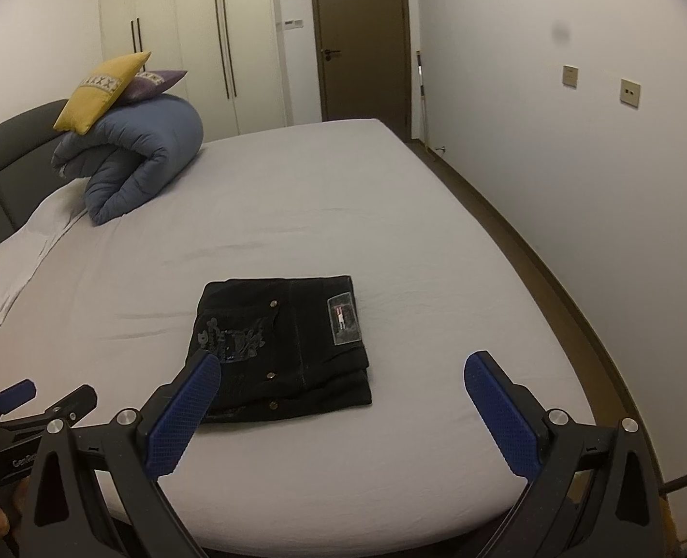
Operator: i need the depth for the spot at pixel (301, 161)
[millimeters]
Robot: 823 mm
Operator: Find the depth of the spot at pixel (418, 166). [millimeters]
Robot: 733 mm
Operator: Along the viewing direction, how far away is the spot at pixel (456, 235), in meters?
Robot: 0.474 m
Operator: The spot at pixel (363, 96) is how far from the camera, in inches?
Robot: 93.3 in
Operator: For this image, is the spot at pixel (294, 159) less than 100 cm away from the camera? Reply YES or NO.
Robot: YES
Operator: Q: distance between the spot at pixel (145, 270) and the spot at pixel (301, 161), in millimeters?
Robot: 536 mm
